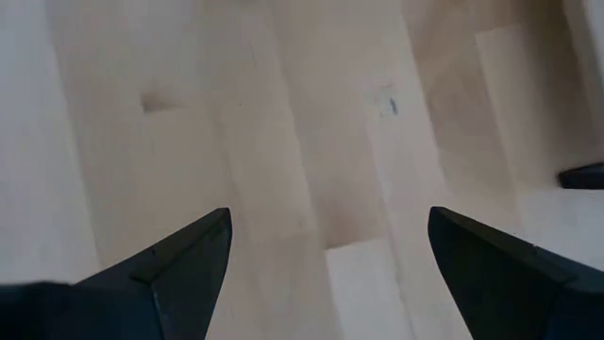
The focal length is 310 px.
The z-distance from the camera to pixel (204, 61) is 0.21 m.
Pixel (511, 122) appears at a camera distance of 0.22 m.
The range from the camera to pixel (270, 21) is 0.21 m.
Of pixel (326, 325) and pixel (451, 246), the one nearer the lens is pixel (451, 246).
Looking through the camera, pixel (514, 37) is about 0.22 m away.
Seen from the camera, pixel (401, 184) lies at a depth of 0.21 m.
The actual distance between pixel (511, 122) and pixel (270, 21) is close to 0.19 m.
